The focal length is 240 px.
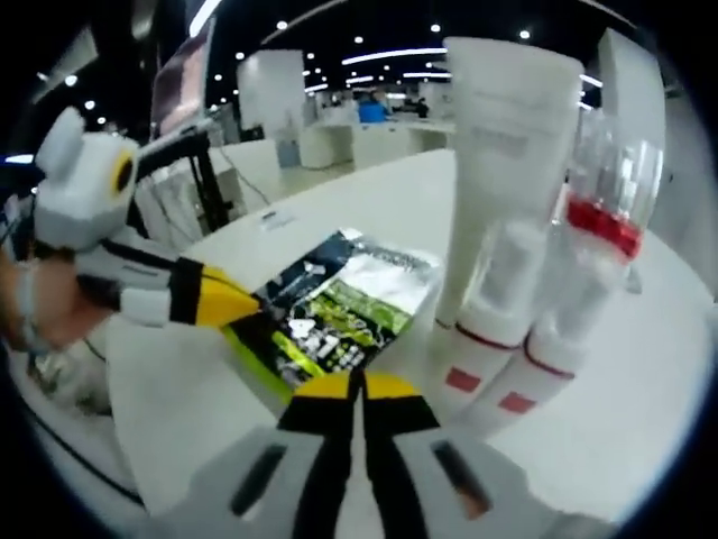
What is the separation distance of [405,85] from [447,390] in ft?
18.303

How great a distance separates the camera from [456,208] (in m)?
0.101

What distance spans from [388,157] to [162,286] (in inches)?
106.43

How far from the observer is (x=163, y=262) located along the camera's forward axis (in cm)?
12.1

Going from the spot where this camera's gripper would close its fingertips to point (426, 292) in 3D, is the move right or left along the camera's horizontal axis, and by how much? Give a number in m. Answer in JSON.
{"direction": "right", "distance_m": 0.037}

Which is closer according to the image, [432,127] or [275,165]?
[275,165]

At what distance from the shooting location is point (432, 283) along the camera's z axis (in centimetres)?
17.1

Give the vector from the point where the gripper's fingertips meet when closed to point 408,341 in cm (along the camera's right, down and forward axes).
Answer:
(2.5, -0.1, 3.9)

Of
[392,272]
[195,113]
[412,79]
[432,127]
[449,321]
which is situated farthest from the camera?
[412,79]

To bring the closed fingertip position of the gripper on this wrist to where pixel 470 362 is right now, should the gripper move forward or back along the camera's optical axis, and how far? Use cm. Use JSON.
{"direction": "back", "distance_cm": 4.8}

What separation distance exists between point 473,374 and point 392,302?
0.277 feet

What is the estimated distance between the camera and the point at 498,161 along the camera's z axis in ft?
0.241

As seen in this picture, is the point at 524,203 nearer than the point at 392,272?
Yes

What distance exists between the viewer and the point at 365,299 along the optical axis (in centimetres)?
16.2

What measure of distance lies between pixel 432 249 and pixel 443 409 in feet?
0.608

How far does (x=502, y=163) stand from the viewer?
2.88 inches

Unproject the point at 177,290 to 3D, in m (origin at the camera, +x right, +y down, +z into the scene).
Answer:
(-0.103, 0.012, 0.103)

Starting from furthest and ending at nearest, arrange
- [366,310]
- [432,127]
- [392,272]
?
1. [432,127]
2. [392,272]
3. [366,310]

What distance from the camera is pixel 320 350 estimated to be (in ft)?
0.449

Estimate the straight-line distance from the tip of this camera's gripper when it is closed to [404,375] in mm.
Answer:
30

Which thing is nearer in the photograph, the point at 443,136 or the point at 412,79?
the point at 443,136

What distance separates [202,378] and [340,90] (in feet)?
18.185

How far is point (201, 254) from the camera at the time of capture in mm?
282

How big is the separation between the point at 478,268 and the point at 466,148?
0.051m

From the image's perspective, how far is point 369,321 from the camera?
0.151m

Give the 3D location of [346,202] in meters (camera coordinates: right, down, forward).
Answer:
(-0.022, -0.110, 0.382)

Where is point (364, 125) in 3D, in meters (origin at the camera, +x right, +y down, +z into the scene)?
(0.052, -1.671, 2.384)
